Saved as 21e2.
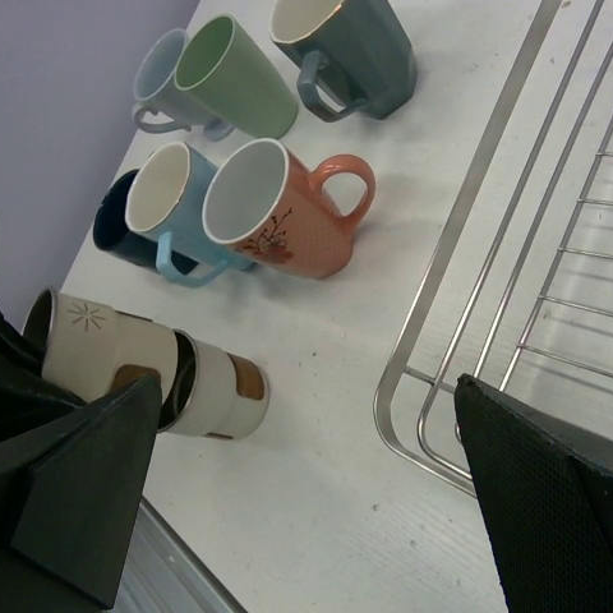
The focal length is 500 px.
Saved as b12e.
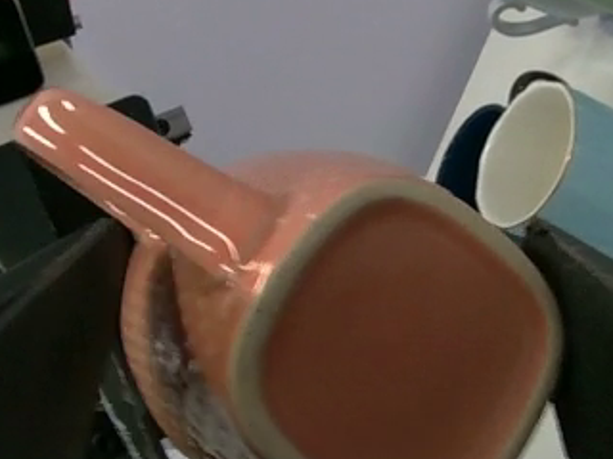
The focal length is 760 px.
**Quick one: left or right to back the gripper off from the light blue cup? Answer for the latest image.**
left

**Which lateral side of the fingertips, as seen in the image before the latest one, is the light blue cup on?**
left

